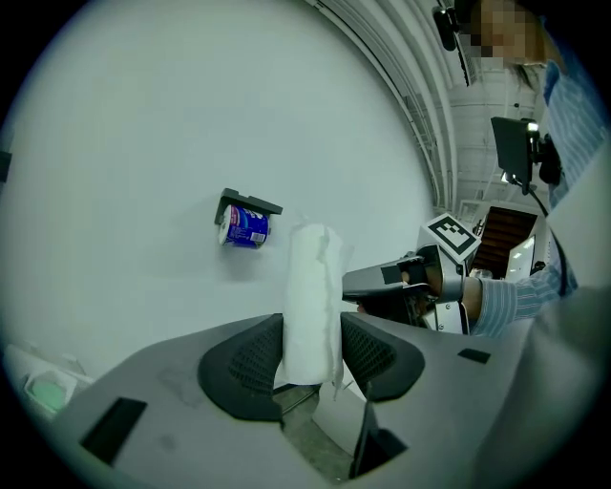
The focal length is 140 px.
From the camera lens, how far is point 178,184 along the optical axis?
29.6 cm

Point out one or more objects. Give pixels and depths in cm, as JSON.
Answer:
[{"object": "white toilet paper roll", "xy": [313, 307], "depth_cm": 9.0}]

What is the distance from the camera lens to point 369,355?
6.0cm

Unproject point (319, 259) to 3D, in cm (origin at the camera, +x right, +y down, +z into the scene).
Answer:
(0.8, 1.1, 9.8)

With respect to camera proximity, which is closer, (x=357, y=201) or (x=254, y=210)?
(x=254, y=210)

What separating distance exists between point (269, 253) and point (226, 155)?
35.2 cm

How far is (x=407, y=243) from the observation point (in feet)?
5.046

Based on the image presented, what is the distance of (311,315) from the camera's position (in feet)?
0.290

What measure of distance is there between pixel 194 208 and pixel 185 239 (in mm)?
90

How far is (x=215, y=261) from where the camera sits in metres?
0.400

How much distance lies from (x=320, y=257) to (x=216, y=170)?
433 millimetres

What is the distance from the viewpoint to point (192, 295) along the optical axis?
0.366 m

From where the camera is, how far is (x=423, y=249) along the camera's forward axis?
0.136 meters

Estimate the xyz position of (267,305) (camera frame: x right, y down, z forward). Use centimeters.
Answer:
(-15.7, 24.6, 54.2)

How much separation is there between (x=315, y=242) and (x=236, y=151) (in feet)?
1.474

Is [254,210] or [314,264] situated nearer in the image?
[314,264]

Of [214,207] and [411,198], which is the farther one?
[411,198]

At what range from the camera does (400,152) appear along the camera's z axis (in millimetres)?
1072
